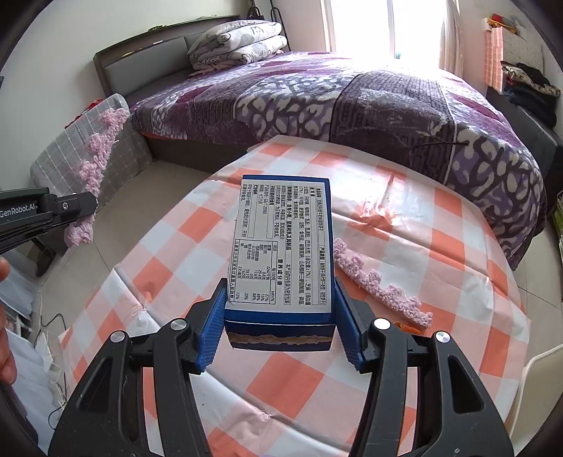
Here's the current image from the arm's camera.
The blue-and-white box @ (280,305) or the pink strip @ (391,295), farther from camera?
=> The pink strip.
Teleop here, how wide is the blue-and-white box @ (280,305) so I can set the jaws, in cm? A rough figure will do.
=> Something like 5 centimeters.
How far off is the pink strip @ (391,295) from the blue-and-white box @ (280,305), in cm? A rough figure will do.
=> Looks like 15 centimeters.
